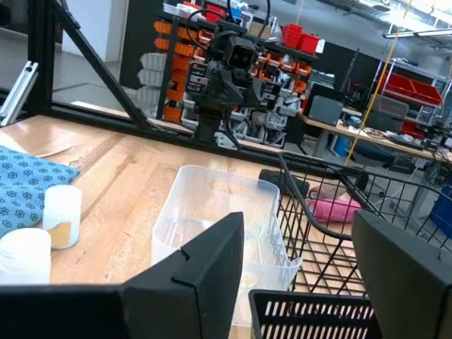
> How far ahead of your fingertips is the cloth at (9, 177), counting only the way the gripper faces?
24.4 cm from the fingertips.
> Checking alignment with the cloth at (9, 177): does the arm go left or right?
I'm going with left.
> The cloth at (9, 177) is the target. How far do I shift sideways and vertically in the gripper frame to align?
Go 32.5 cm to the left and 8.0 cm down.
